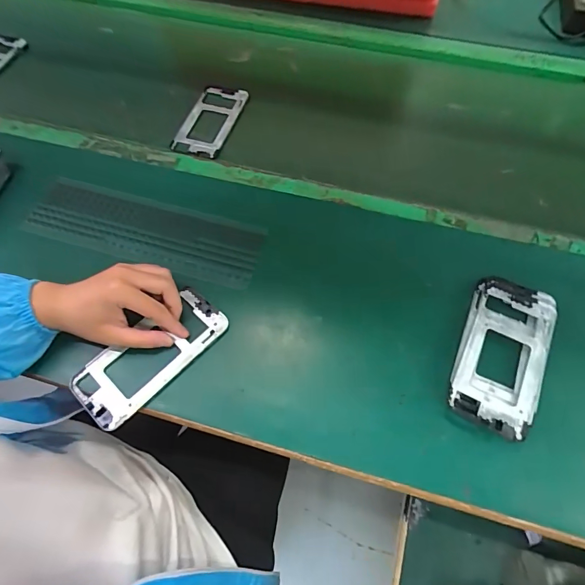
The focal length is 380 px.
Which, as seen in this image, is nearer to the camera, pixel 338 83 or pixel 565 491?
pixel 565 491

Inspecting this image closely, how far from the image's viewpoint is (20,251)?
0.457 meters

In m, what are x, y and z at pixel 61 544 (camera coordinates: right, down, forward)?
(-0.163, 0.178, 0.268)

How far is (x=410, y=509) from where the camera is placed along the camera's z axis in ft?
1.521

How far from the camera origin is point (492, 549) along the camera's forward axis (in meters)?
0.440

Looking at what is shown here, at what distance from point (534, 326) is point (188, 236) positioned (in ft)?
1.344

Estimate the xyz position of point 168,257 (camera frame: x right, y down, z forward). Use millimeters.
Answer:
(-152, -42, 467)

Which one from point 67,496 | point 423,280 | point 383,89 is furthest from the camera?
point 383,89

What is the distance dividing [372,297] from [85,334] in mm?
312

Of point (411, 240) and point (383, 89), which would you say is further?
point (383, 89)

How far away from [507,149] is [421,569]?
58.8 centimetres

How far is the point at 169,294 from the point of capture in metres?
0.405

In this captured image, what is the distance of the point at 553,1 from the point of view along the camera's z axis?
719 mm

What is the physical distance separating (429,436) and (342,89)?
0.601 metres

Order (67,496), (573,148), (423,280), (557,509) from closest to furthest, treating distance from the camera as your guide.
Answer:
(67,496)
(557,509)
(423,280)
(573,148)

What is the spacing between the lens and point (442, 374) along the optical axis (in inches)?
15.22

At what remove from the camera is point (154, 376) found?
39.1cm

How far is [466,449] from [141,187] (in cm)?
50.1

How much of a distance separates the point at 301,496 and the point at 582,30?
1.174 m

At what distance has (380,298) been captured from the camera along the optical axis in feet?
1.453

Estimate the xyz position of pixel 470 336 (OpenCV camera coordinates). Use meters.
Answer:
(0.189, 0.047, 0.403)

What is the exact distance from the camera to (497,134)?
585mm

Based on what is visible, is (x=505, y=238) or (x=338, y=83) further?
(x=338, y=83)
